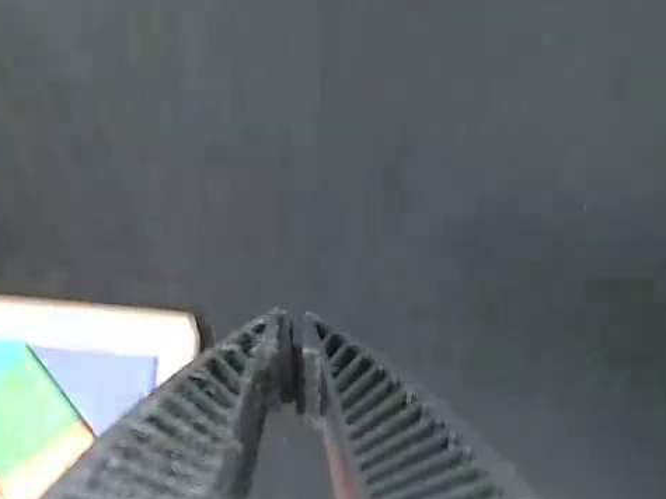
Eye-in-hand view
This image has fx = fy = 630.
From the viewpoint of this photo, point <428, 150> is 230 mm away.
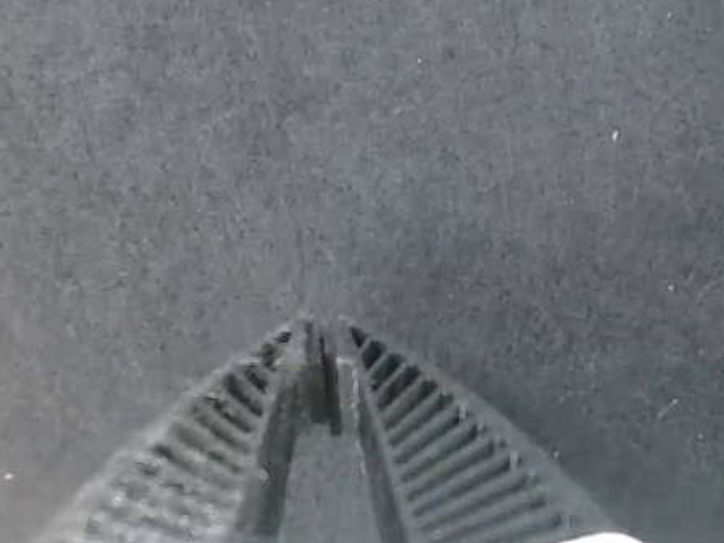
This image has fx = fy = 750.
From the viewpoint of this photo, point <507, 7> is 146 mm away.
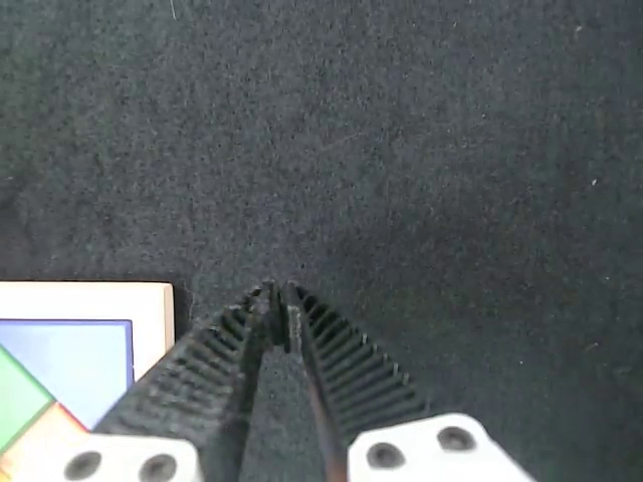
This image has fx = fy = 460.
From the viewpoint of this photo, point <216, 206> is 149 mm away.
